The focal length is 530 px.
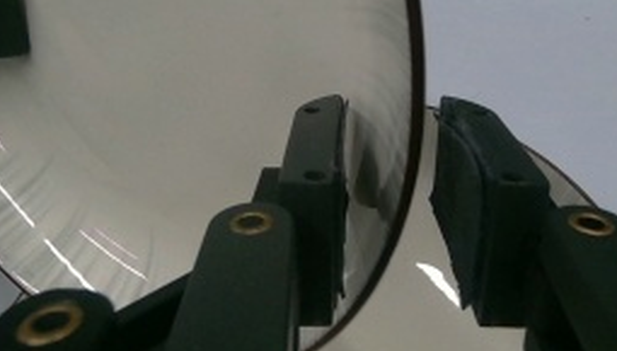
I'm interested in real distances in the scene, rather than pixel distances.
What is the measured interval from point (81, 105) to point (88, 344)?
13.4 cm

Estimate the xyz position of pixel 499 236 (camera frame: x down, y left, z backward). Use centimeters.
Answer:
(0.9, -2.7, -7.4)

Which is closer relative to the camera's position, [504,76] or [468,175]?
[468,175]

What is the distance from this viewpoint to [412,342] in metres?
0.16

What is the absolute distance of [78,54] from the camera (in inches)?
6.55

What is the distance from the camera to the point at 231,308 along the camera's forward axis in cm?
5.7

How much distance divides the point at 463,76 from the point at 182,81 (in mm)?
143

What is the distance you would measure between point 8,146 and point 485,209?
0.17m

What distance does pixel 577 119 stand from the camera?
0.21m

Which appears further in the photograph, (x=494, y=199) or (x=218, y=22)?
(x=218, y=22)

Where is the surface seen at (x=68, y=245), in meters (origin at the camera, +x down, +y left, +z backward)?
(0.022, 0.078, -0.180)

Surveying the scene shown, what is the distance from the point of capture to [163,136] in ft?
0.54

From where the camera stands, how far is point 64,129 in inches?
7.00

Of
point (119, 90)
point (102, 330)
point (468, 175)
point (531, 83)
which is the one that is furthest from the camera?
point (531, 83)

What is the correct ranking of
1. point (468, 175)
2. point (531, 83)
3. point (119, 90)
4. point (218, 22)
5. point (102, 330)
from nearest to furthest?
point (102, 330) < point (468, 175) < point (218, 22) < point (119, 90) < point (531, 83)

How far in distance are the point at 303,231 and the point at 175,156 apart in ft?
0.32

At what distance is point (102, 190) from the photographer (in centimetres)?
17.8

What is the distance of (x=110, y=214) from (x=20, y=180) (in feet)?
0.11

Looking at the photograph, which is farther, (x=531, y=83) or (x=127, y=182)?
(x=531, y=83)

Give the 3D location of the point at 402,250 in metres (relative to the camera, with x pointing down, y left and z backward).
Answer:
(0.025, -0.032, -0.177)

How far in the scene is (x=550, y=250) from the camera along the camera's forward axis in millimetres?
67

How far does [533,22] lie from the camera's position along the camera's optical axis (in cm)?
25.6
